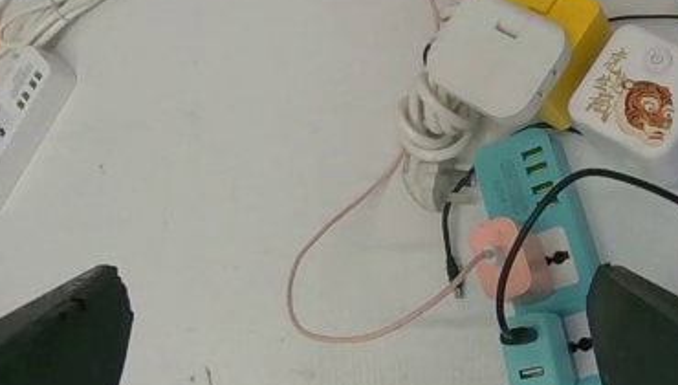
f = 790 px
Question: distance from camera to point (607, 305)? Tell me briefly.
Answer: 137 mm or so.

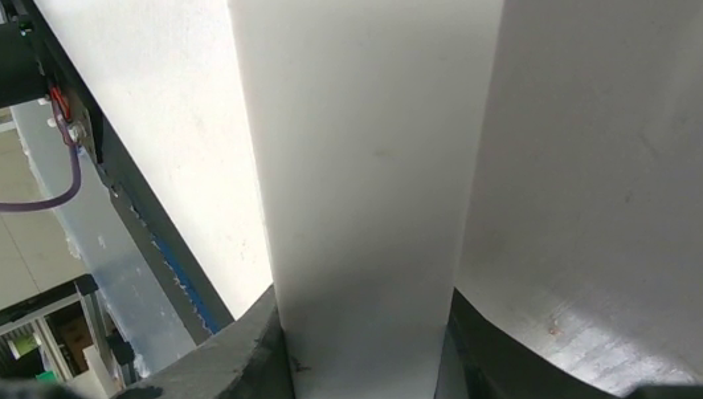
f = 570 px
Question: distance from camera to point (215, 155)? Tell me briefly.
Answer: 266 mm or so.

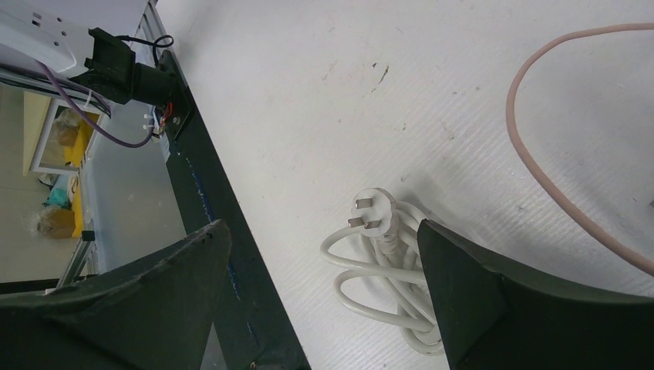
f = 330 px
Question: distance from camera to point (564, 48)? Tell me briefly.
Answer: 210 mm or so.

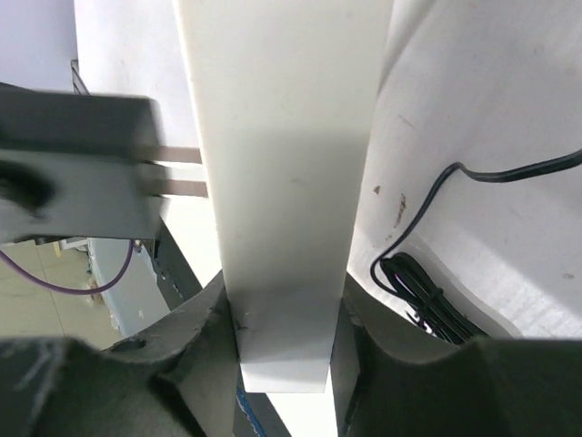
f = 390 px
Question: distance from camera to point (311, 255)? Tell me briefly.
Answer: 90 mm or so.

